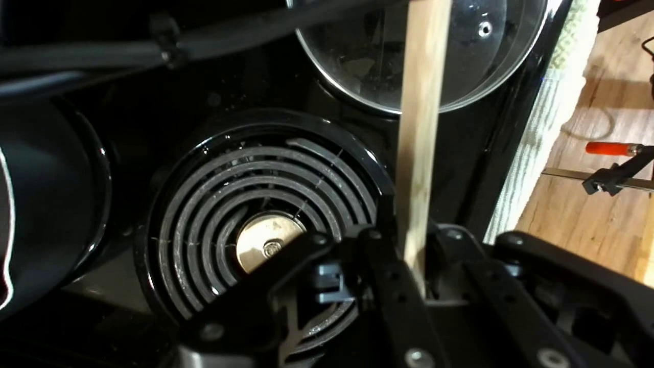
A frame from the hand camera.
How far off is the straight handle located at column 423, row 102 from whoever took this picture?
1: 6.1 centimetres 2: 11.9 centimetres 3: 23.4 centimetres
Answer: 2: 11.9 centimetres
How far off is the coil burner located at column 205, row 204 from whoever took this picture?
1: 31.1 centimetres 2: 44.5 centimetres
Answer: 1: 31.1 centimetres
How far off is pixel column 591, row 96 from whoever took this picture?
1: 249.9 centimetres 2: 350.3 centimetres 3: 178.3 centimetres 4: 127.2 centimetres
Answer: 4: 127.2 centimetres
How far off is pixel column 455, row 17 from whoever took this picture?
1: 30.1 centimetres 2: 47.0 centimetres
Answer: 1: 30.1 centimetres
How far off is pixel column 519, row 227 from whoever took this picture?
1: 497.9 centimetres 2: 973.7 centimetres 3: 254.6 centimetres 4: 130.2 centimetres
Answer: 4: 130.2 centimetres
